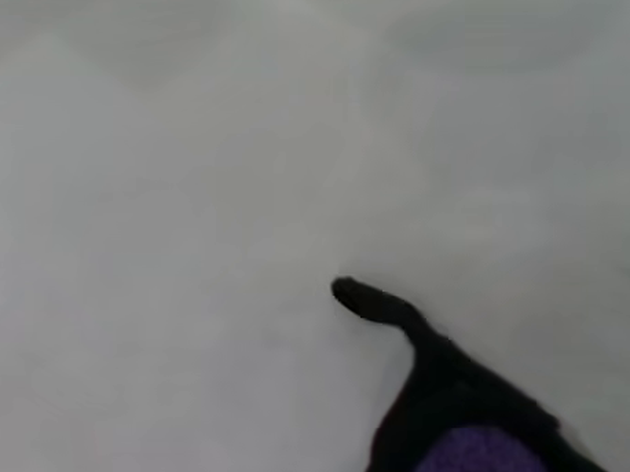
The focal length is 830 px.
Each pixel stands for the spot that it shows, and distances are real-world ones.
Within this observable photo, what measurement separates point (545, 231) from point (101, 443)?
0.138 metres

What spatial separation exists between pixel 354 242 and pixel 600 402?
0.253ft

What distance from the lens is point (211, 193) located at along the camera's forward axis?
25.7cm

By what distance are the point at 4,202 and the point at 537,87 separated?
0.173m

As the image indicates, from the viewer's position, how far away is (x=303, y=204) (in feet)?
0.819

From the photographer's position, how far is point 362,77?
263 mm

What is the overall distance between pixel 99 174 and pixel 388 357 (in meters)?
0.112

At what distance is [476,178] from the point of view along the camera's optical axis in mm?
243

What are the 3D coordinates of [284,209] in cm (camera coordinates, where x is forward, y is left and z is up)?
(25.0, 0.9, 0.8)

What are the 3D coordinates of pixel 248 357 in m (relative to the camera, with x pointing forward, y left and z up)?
(0.234, 0.019, -0.034)

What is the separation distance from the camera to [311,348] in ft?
0.767

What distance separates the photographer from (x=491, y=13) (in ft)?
0.866

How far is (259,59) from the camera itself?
27.3cm

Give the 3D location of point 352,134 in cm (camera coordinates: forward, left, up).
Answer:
(25.6, -1.2, 3.1)

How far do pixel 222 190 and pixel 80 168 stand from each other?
51 mm

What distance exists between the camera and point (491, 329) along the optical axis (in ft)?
0.737

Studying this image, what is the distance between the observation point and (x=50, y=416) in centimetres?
24.2
